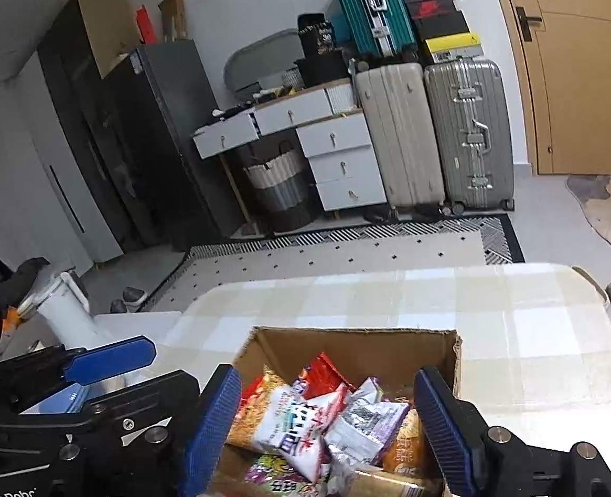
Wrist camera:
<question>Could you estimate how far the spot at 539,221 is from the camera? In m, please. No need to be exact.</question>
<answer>1.2 metres.</answer>
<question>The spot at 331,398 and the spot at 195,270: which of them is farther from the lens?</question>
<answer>The spot at 195,270.</answer>
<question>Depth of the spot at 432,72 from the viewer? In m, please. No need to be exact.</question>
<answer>1.2 metres.</answer>
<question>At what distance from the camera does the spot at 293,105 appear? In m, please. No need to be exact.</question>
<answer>1.5 metres.</answer>
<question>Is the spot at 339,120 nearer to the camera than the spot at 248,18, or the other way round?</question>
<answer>The spot at 339,120.</answer>
